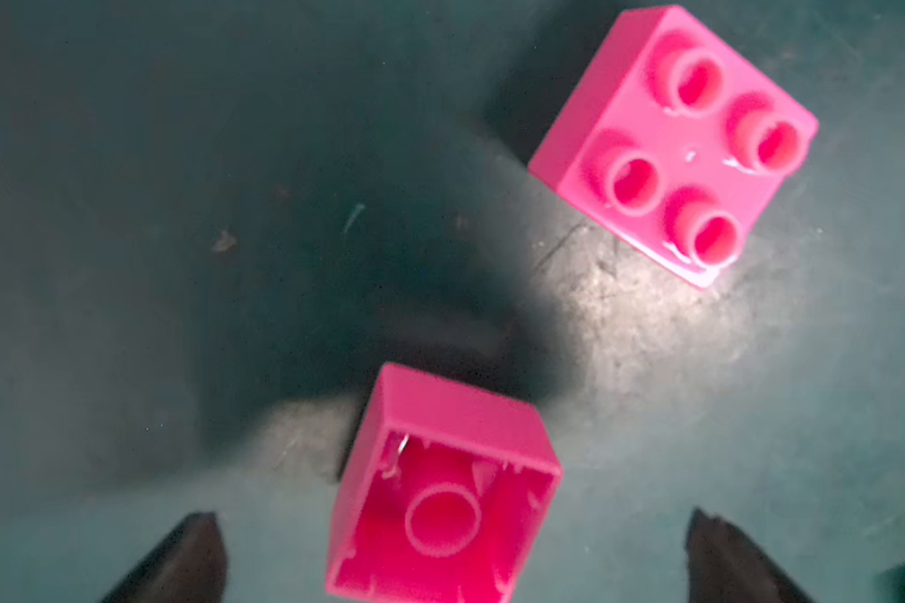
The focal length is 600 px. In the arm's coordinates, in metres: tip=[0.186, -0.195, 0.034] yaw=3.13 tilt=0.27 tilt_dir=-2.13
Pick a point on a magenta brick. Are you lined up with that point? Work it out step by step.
Magenta brick: pixel (440, 503)
Spot straight below the gripper: (458, 541)
Gap right in the picture ≈ -0.002 m
Gap up in the picture ≈ 0.004 m
Picture right, in the arm's axes = (cos(yaw), sin(yaw)) = (cos(3.13), sin(3.13)) = (-1.000, 0.012)
Picture up, in the arm's axes = (-sin(yaw), cos(yaw)) = (-0.012, -1.000)
Move = gap right × picture right + gap up × picture up = -0.002 × (-1.000, 0.012) + 0.004 × (-0.012, -1.000) = (0.002, -0.004) m
Target = tip + move = (0.186, -0.195) + (0.002, -0.004) = (0.188, -0.199) m
Distance to move = √(0.002² + (-0.004)²) = 0.004 m
Lined up (within 0.02 m)? 0.004 < 0.02, so yes
